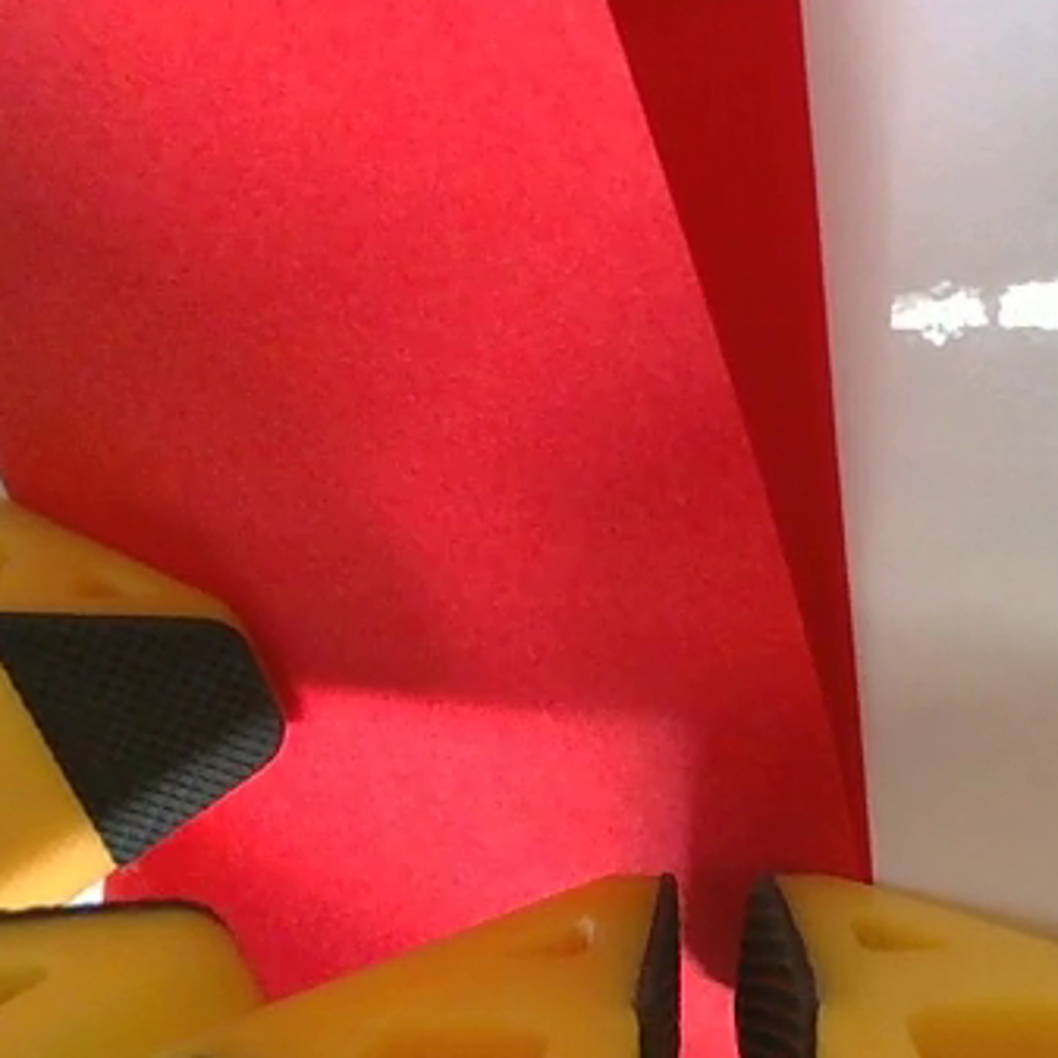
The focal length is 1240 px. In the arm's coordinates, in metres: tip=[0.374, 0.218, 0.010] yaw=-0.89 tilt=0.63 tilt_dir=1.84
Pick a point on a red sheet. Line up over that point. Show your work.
Red sheet: at (205, 20)
Where the gripper would land: (731, 931)
Error right in the picture ≈ -0.038 m
Error up in the picture ≈ 0.067 m
Picture right, in the arm's axes = (cos(yaw), sin(yaw)) = (cos(-0.89), sin(-0.89)) = (0.629, -0.777)
Picture up, in the arm's axes = (-sin(yaw), cos(yaw)) = (0.777, 0.629)
Move = error right × picture right + error up × picture up = -0.038 × (0.629, -0.777) + 0.067 × (0.777, 0.629) = (0.028, 0.072) m
Goal = tip + move = (0.374, 0.218) + (0.028, 0.072) = (0.402, 0.290) m
Distance to move = √(0.028² + 0.072²) = 0.077 m
Lined up before moving (within 0.02 m)? 0.077 ≥ 0.02, so no
